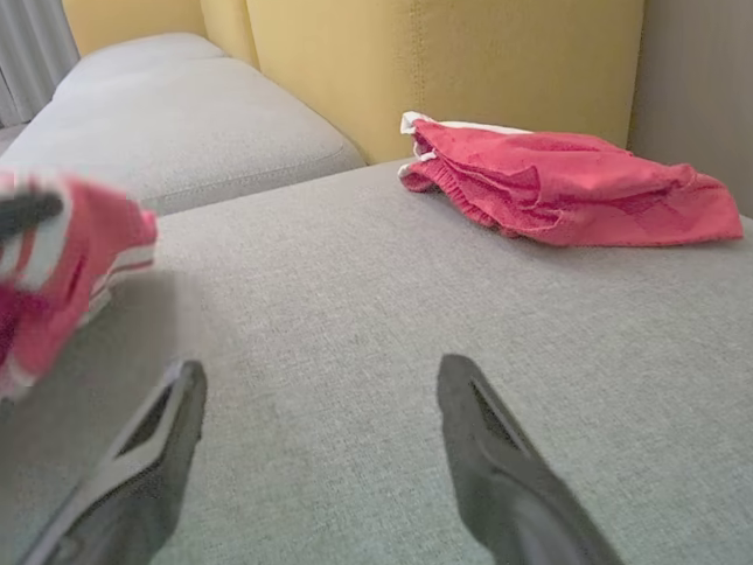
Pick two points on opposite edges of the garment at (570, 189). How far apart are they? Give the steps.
Real span ≈ 21.1 cm
Edges: (402, 167), (738, 212)
Apparent span = sqrt((738 - 402)^2 + (212 - 167)^2) = 339 px
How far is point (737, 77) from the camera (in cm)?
60.2
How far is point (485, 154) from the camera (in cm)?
35.9
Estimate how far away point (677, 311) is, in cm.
28.1
